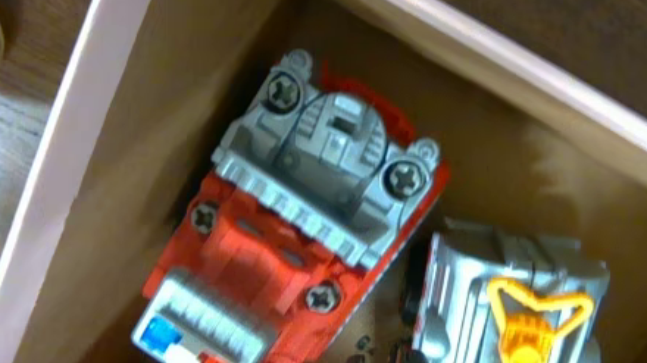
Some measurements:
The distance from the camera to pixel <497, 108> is 173 mm.
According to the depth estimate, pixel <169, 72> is 124 mm from the camera.
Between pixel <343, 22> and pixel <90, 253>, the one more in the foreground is pixel <90, 253>.
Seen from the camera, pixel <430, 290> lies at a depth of 134 mm.
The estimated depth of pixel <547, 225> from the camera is 176 mm.
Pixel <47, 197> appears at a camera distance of 113 mm.
